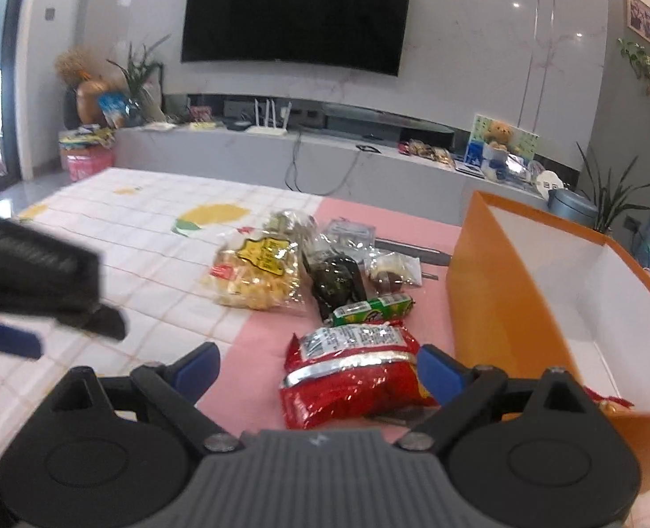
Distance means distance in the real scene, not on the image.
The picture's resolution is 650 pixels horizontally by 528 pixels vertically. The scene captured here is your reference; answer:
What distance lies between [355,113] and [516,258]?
1.700 m

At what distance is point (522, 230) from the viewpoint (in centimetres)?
34.9

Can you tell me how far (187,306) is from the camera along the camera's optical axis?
0.979 feet

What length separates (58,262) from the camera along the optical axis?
0.090 metres

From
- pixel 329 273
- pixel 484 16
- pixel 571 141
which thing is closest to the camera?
pixel 329 273

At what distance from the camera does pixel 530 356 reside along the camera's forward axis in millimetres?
156

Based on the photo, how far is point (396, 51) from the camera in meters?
1.372

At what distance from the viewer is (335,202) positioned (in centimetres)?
57.5

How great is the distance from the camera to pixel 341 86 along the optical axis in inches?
63.62

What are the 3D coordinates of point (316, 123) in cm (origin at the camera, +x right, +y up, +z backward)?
(-4.8, 78.1, -173.2)

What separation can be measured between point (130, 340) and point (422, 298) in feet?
0.985

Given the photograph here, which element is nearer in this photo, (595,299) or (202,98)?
(595,299)

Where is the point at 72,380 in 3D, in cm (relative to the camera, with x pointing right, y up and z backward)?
(-6.8, -3.1, -6.6)

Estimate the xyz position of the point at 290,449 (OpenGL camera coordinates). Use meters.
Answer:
(-0.006, -0.034, -0.055)

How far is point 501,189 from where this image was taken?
143.6 centimetres

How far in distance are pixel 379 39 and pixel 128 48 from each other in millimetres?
1706

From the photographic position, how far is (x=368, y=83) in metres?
1.579

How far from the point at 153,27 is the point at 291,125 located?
4.086ft

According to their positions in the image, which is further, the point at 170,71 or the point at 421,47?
the point at 170,71

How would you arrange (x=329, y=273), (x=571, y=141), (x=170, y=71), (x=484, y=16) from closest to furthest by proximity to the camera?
(x=329, y=273)
(x=484, y=16)
(x=571, y=141)
(x=170, y=71)

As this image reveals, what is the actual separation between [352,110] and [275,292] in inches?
64.63

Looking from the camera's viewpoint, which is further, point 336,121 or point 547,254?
point 336,121

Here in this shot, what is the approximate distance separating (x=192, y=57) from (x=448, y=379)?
2077 millimetres
